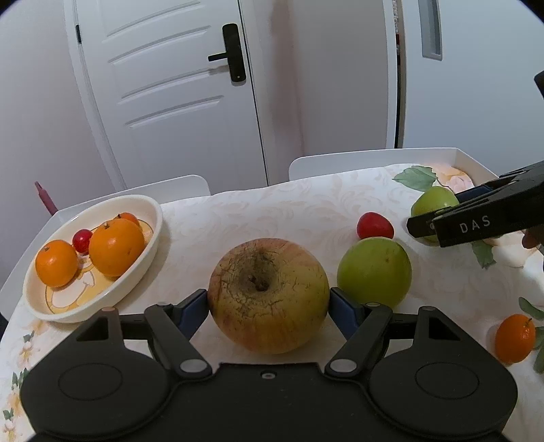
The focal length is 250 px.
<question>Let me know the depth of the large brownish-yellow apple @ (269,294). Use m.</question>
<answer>~0.122 metres</answer>
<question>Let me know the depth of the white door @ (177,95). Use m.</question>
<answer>~0.946 metres</answer>
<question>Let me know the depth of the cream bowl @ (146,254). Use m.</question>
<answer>~0.202 metres</answer>
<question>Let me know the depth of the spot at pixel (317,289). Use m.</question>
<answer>~0.126 metres</answer>
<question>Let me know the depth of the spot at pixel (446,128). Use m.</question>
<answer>~0.350 metres</answer>
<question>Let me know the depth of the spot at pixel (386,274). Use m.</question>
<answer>~0.140 metres</answer>
